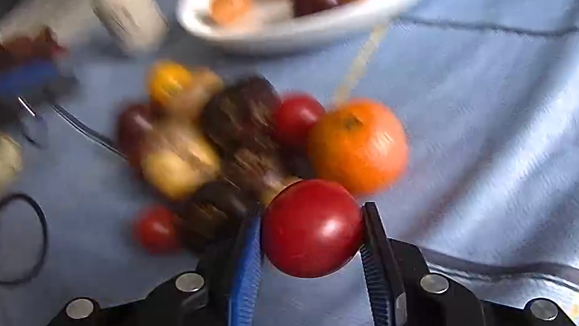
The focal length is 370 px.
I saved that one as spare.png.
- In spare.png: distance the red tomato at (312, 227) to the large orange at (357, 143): 55mm
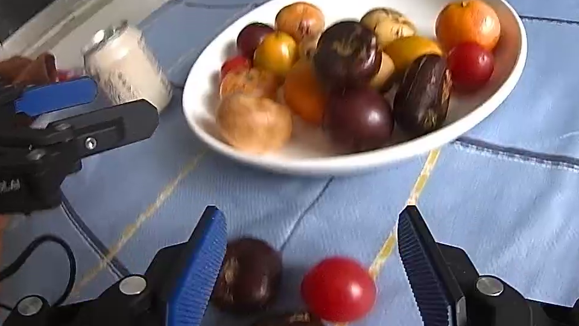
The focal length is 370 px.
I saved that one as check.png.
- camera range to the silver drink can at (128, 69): 297mm
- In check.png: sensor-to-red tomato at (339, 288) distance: 141mm
